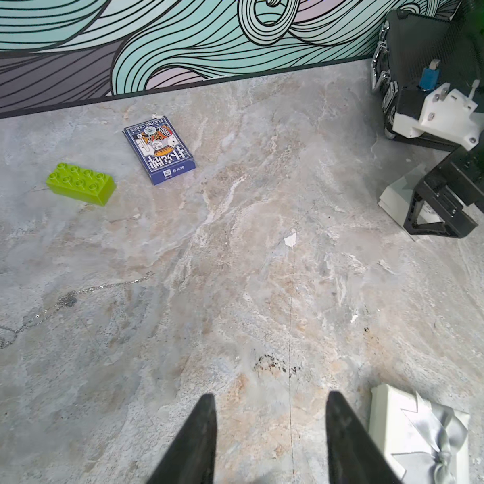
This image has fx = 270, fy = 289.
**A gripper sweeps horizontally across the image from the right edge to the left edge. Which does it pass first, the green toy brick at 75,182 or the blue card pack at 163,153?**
The blue card pack.

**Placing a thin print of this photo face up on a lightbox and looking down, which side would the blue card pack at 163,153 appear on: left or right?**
Left.

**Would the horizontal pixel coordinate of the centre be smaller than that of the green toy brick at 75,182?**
No.

